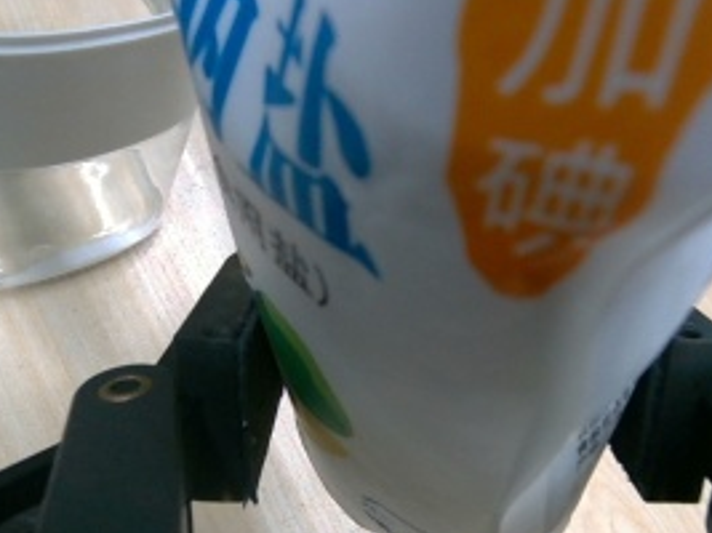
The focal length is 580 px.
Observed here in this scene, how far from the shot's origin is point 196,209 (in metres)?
0.210

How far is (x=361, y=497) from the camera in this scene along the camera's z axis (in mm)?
87

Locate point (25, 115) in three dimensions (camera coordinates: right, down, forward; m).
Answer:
(-0.060, -0.028, 0.106)

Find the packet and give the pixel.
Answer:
(505, 195)

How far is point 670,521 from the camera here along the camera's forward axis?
0.240 metres

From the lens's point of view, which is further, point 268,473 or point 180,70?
point 268,473

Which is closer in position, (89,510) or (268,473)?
(89,510)

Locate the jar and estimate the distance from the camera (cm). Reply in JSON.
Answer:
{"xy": [12, 102], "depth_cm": 10.2}

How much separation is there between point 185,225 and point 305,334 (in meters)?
0.152

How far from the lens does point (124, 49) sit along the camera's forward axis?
10.4 centimetres

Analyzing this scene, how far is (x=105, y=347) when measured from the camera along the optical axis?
0.587ft

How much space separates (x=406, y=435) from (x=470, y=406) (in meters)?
0.011

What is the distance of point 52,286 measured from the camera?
18.0 centimetres

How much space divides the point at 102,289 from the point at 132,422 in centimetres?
13.5

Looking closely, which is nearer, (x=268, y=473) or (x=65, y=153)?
(x=65, y=153)

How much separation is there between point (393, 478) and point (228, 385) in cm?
2.5

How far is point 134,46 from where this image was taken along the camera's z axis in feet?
0.346

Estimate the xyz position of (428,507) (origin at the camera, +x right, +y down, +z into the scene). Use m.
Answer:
(0.010, 0.033, 0.080)

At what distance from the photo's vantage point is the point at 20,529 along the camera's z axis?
0.064 metres
